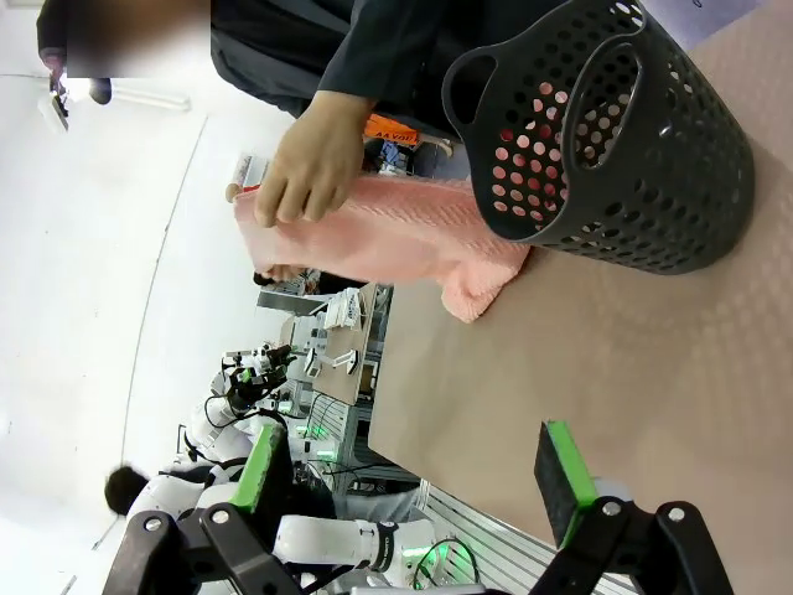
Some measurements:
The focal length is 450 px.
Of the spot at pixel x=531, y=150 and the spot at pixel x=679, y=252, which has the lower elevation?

The spot at pixel x=679, y=252.

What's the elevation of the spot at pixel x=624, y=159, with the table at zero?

190 mm.

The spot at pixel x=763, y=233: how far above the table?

0 mm.

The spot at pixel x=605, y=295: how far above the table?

0 mm.

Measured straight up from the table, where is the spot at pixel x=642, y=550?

286 mm.

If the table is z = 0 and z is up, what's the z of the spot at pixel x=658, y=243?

102 mm.

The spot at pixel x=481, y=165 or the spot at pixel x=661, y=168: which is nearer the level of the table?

The spot at pixel x=661, y=168.

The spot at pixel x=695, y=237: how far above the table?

72 mm.

